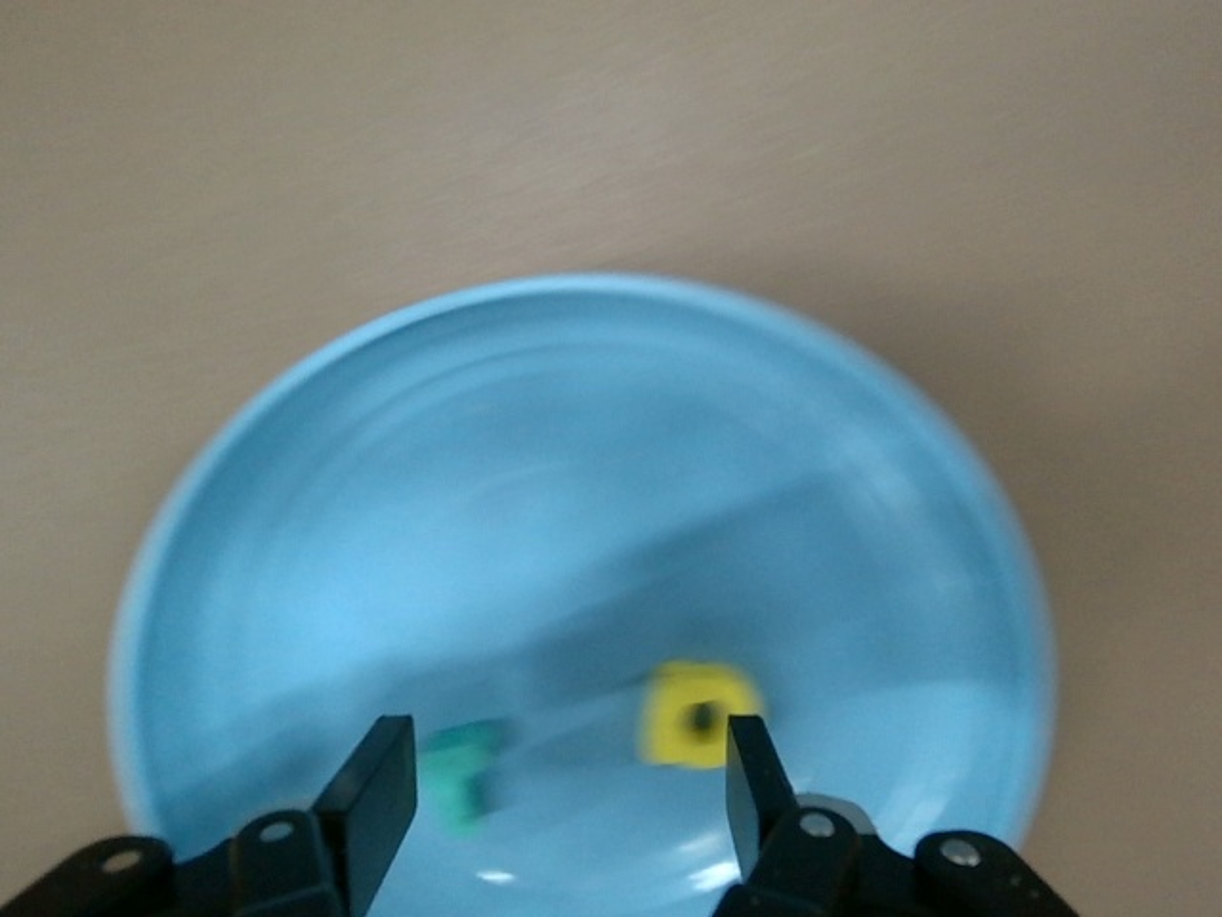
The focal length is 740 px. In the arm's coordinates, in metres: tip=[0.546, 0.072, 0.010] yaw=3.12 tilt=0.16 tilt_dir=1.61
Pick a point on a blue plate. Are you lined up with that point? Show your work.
Blue plate: at (573, 440)
Where the gripper would land: (573, 719)
Error right in the picture: about 0.003 m
Error up in the picture: about 0.067 m
Picture right, in the arm's axes = (cos(yaw), sin(yaw)) = (cos(3.12), sin(3.12)) = (-1.000, 0.022)
Picture up, in the arm's axes = (-sin(yaw), cos(yaw)) = (-0.022, -1.000)
Move = error right * picture right + error up * picture up = 0.003 * (-1.000, 0.022) + 0.067 * (-0.022, -1.000) = (-0.004, -0.067) m
New position = tip + move = (0.546, 0.072) + (-0.004, -0.067) = (0.542, 0.005) m
Length of the move = sqrt((-0.004)^2 + (-0.067)^2) = 0.067 m
Lined up (within 0.02 m)? 0.067 >= 0.02, so no
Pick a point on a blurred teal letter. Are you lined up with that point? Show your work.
Blurred teal letter: at (459, 765)
Where the gripper would land: (573, 719)
Error right in the picture: about -0.027 m
Error up in the picture: about -0.009 m
Picture right, in the arm's axes = (cos(yaw), sin(yaw)) = (cos(3.12), sin(3.12)) = (-1.000, 0.022)
Picture up, in the arm's axes = (-sin(yaw), cos(yaw)) = (-0.022, -1.000)
Move = error right * picture right + error up * picture up = -0.027 * (-1.000, 0.022) + (-0.009) * (-0.022, -1.000) = (0.027, 0.008) m
New position = tip + move = (0.546, 0.072) + (0.027, 0.008) = (0.573, 0.080) m
Length of the move = sqrt(0.027^2 + 0.008^2) = 0.028 m
Lined up (within 0.02 m)? 0.028 >= 0.02, so no
